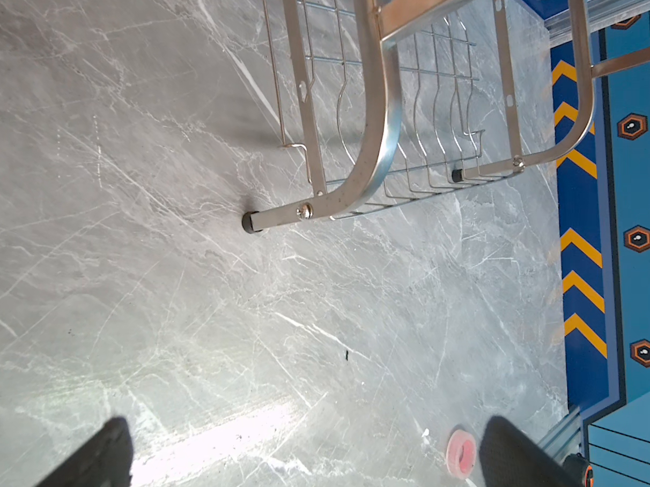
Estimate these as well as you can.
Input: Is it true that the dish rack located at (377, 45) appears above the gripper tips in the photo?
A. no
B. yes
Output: B.
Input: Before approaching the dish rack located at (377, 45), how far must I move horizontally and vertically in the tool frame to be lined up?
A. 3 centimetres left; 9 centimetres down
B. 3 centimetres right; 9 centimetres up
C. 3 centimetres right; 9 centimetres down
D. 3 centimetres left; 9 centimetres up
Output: B.
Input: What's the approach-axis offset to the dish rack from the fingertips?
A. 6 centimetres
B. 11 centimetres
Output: B.
